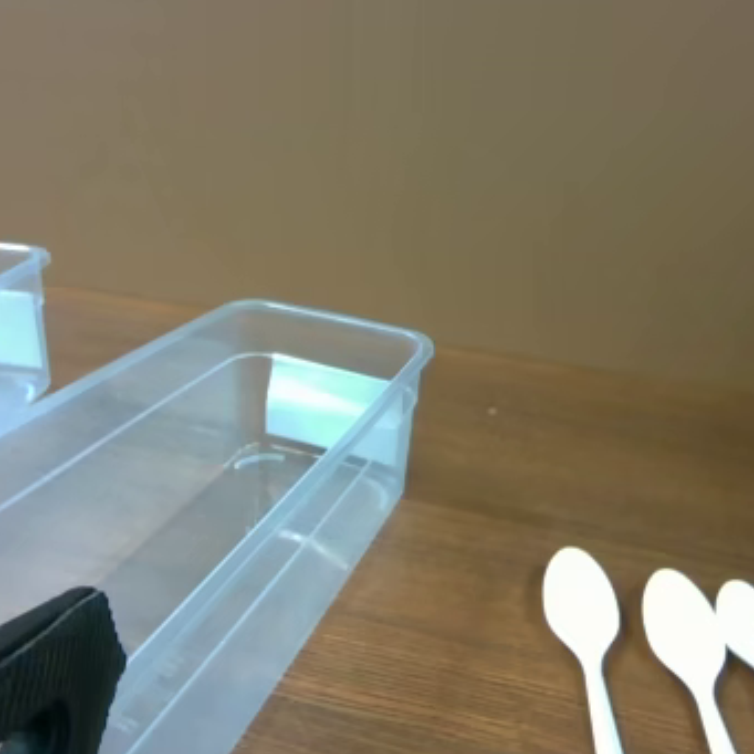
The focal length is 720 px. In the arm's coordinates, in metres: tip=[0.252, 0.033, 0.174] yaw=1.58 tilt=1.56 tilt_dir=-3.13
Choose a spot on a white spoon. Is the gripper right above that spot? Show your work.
White spoon: pixel (582, 602)
Spot straight below the gripper: below the picture
Gap right in the picture ≈ 0.075 m
Gap up in the picture ≈ 0.203 m
Picture right, in the arm's axes = (cos(yaw), sin(yaw)) = (cos(1.58), sin(1.58)) = (-0.009, 1.000)
Picture up, in the arm's axes = (-sin(yaw), cos(yaw)) = (-1.000, -0.009)
Move = gap right · picture right + gap up · picture up = 0.075 · (-0.009, 1.000) + 0.203 · (-1.000, -0.009) = (-0.204, 0.073) m
New position = tip + move = (0.252, 0.033) + (-0.204, 0.073) = (0.048, 0.106) m
Length of the move = √((-0.204)² + 0.073²) = 0.217 m
Lined up (within 0.02 m)? 0.217 ≥ 0.02, so no
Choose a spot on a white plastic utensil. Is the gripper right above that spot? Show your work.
White plastic utensil: pixel (752, 631)
Spot straight below the gripper: below the picture
Gap right in the picture ≈ 0.157 m
Gap up in the picture ≈ 0.191 m
Picture right, in the arm's axes = (cos(yaw), sin(yaw)) = (cos(1.58), sin(1.58)) = (-0.009, 1.000)
Picture up, in the arm's axes = (-sin(yaw), cos(yaw)) = (-1.000, -0.009)
Move = gap right · picture right + gap up · picture up = 0.157 · (-0.009, 1.000) + 0.191 · (-1.000, -0.009) = (-0.192, 0.155) m
New position = tip + move = (0.252, 0.033) + (-0.192, 0.155) = (0.060, 0.188) m
Length of the move = √((-0.192)² + 0.155²) = 0.247 m
Lined up (within 0.02 m)? 0.247 ≥ 0.02, so no
